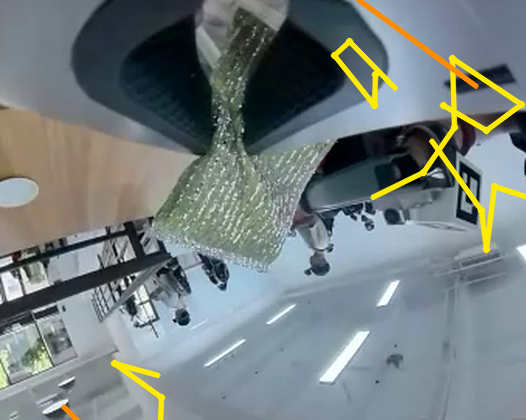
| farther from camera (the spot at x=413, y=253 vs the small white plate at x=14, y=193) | The spot at x=413, y=253 |
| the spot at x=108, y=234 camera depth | 3.6 ft |
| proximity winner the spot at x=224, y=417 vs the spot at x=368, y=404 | The spot at x=224, y=417 |
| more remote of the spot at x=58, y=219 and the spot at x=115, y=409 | The spot at x=115, y=409 |
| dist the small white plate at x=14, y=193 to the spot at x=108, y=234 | 2.2 ft |
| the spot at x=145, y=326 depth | 14.5 ft |
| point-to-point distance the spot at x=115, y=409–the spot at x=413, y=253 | 26.1 ft |
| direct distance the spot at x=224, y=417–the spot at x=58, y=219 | 5.1 ft |
